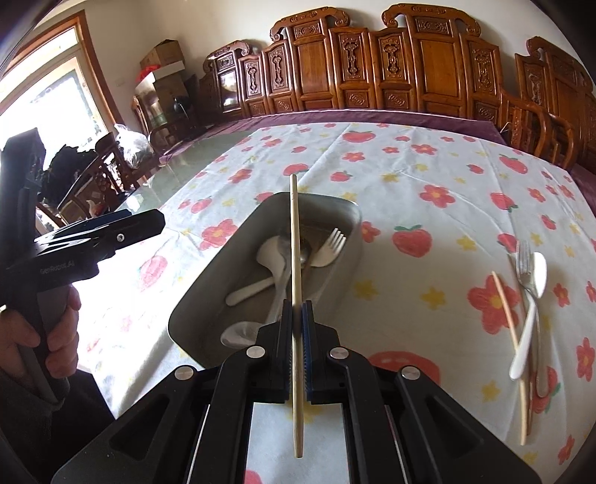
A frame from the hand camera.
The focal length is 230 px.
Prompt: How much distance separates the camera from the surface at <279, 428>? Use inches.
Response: around 5.9in

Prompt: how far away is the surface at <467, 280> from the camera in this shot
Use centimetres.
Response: around 19.3cm

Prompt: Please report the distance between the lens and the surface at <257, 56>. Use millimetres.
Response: around 1108mm

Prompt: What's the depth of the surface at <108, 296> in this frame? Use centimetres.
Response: around 31.9cm

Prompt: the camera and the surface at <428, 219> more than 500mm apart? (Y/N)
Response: N

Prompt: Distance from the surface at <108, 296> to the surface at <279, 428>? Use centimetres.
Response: around 38.6cm

